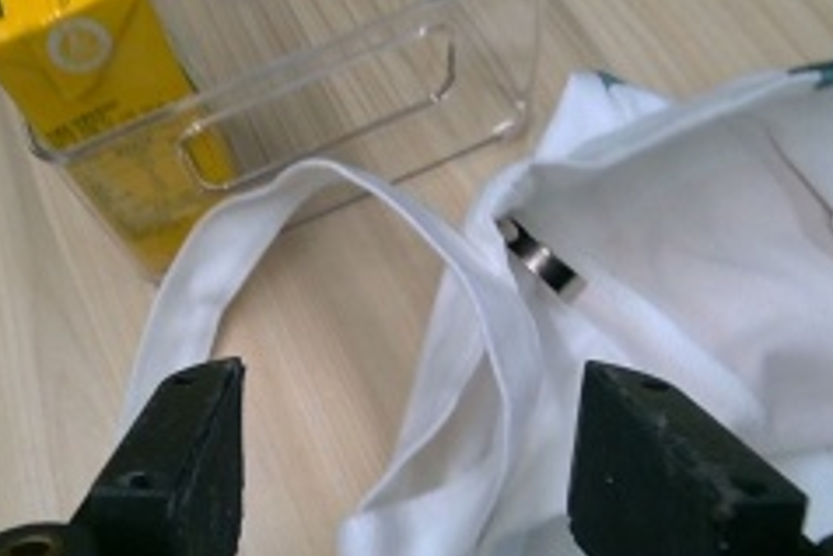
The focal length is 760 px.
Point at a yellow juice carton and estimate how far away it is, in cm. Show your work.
Position in the image: (75, 54)
Opposite edges: (30, 121), (174, 49)
Span in the image = √((174 − 30)² + (121 − 49)²) = 161 px
Physical span ≈ 4.0 cm
Distance = focal length × physical span / span in the image = 760 × 4.0 / 161 = 18.9 cm
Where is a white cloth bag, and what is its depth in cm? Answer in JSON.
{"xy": [761, 215], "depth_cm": 23.1}
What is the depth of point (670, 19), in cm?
28.2
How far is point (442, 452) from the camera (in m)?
0.189
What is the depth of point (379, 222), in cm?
26.7
